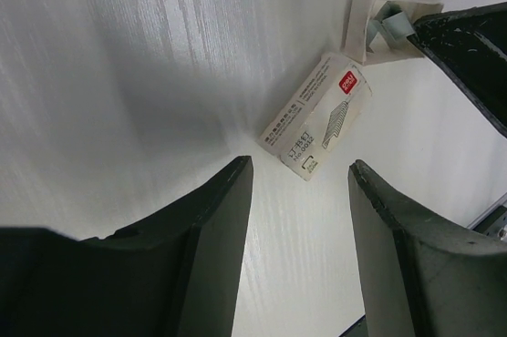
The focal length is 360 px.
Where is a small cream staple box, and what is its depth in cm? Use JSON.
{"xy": [319, 115], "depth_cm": 15.6}
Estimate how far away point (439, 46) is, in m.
0.184
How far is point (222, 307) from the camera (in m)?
0.098
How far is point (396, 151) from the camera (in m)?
0.243
